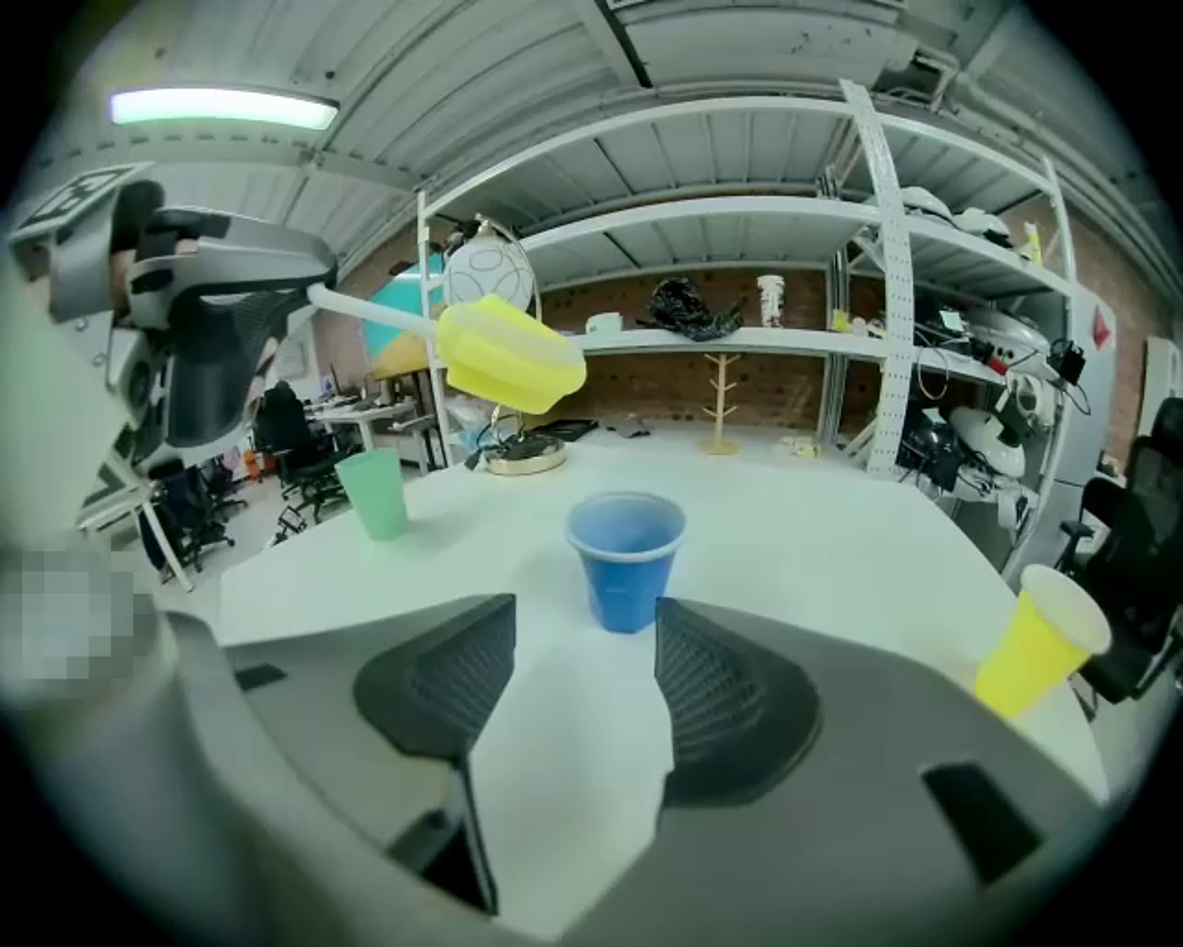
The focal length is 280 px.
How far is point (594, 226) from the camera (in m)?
0.827
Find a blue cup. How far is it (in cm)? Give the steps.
Position in the image: (625, 537)
Edges: (626, 492), (626, 631)
Apparent span = 631 - 492 = 139 px
Real span ≈ 9.3 cm
Distance = focal length × real span / apparent span = 280 × 9.3 / 139 = 18.7 cm
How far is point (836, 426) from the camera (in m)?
1.158
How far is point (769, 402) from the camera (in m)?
1.356
